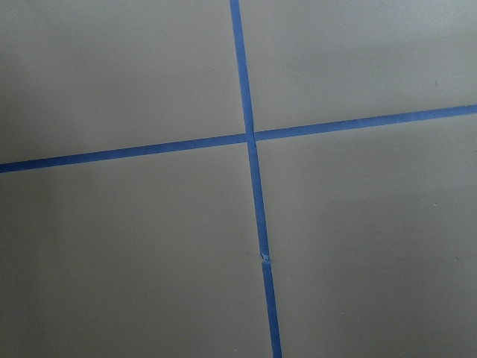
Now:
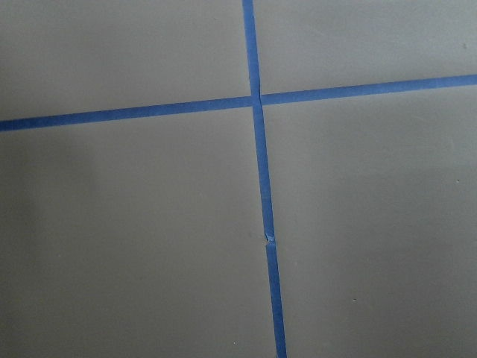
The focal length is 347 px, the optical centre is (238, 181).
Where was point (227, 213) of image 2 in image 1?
[227, 235]
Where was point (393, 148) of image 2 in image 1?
[374, 175]
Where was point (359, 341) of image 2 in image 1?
[348, 350]
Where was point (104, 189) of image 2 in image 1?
[122, 216]
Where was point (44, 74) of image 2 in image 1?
[71, 120]
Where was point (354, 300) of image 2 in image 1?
[342, 312]
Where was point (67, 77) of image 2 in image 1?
[90, 122]
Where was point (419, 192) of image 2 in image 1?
[398, 215]
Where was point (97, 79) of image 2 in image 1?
[115, 122]
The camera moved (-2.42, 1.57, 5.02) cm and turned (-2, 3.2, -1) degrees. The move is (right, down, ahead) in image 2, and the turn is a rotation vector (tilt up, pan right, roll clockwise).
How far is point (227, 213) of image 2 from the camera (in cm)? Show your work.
In image 1: (227, 235)
Lens distortion: small
Without the rotation = (227, 235) rotated by (2, -3.2, 1) degrees = (207, 222)
Shift in x = 207 - 227 = -20 px
Pixels from centre = 207 - 238 = -31 px
Depth = (focal length · move right - pixels from centre · move ahead) / shift = (347 · (-2.42) - (-31) · 5.02) / (-20) = (-839.74 - (-155.62)) / (-20) = -684.12 / (-20) = 34.2 cm
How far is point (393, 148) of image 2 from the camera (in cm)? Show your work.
In image 1: (374, 175)
Lens distortion: small
Without the rotation = (374, 175) rotated by (2, -3.2, 1) degrees = (352, 165)
Shift in x = 352 - 393 = -41 px
Pixels from centre = 352 - 238 = 114 px
Depth = (focal length · move right - pixels from centre · move ahead) / shift = (347 · (-2.42) - 114 · 5.02) / (-41) = (-839.74 - 572.28) / (-41) = -1412.02 / (-41) = 34.4 cm
